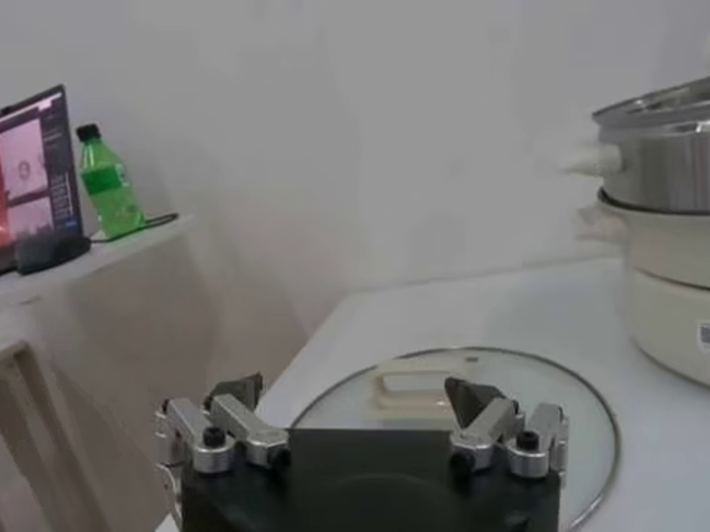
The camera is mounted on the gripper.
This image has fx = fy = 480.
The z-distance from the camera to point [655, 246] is thirty-eight centimetres.
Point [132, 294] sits one hundred six centimetres from the camera.
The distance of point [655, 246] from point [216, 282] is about seventy-eight centimetres.
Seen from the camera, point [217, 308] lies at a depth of ninety-eight centimetres.
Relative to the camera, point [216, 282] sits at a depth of ninety-six centimetres.
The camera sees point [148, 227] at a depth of seventy-two centimetres.
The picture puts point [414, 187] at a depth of seventy-six centimetres.
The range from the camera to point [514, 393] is forty-four centimetres.
